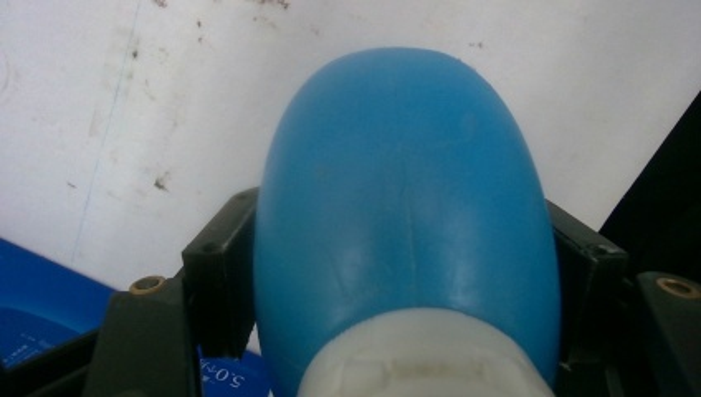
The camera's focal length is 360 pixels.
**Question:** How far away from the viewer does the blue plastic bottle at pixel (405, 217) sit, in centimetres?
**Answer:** 6.7 cm.

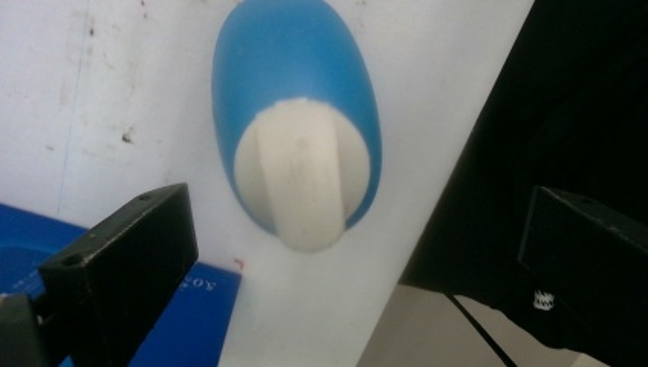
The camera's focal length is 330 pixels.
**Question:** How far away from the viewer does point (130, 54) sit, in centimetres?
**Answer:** 23.7 cm.

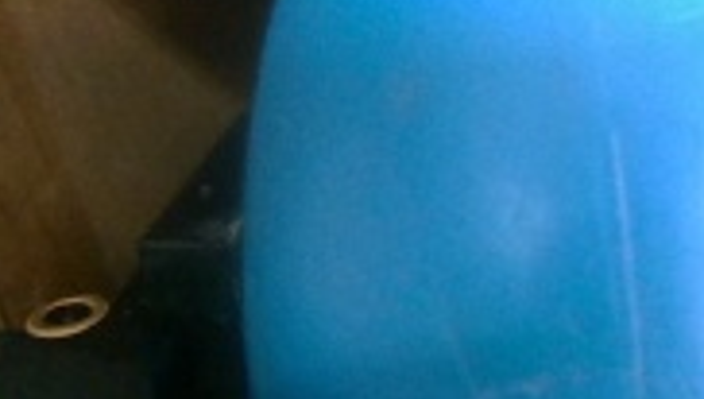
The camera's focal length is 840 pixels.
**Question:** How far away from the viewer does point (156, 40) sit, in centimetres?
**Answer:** 11.2 cm.

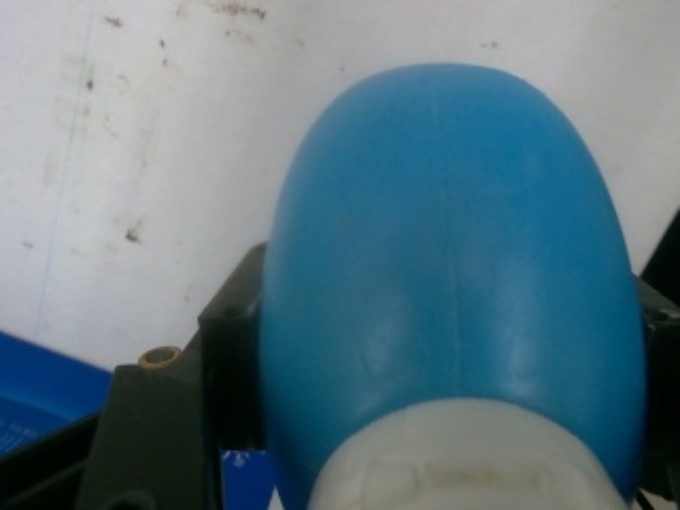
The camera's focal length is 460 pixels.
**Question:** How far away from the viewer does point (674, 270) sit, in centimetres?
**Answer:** 33.8 cm.

